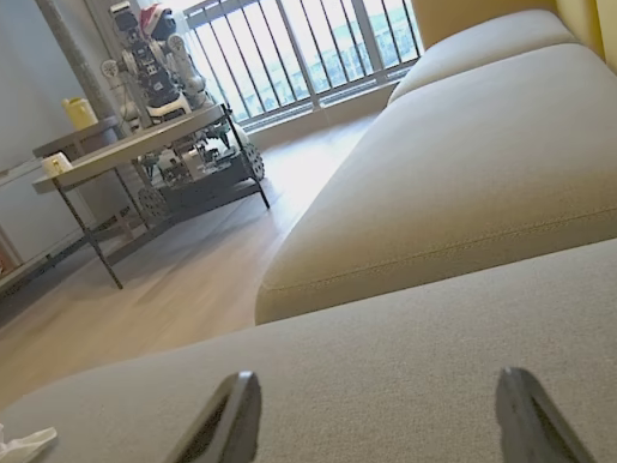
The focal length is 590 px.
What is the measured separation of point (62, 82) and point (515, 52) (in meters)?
2.954

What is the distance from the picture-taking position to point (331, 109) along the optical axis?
412.3cm

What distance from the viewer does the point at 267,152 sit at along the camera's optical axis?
13.339ft

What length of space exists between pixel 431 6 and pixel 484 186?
235.2cm

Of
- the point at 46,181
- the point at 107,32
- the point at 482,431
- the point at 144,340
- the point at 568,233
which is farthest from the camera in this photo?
the point at 107,32

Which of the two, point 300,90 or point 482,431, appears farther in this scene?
point 300,90

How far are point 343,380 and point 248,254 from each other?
1772 millimetres

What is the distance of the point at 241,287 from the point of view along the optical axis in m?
1.855

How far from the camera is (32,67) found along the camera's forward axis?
3.642 metres

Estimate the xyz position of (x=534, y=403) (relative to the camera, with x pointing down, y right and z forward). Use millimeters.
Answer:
(27, 35, 87)

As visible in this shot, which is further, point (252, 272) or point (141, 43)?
point (141, 43)

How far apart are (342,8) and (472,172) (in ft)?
11.591

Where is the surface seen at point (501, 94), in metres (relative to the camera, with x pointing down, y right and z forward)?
(-0.259, 0.368, 1.156)

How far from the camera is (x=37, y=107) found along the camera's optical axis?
3595 mm

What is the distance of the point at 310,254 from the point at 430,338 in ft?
1.264

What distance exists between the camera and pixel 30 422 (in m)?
0.548

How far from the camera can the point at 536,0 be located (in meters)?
2.622

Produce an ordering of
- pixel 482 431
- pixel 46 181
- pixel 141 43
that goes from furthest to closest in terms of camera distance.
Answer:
1. pixel 141 43
2. pixel 46 181
3. pixel 482 431

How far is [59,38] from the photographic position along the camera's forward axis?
142.53 inches

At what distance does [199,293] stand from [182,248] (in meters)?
0.659

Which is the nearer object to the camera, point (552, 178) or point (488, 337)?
point (488, 337)

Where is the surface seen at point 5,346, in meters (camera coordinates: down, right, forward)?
(0.430, -1.124, 2.269)

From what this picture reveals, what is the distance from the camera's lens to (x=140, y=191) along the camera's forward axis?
327.2 cm
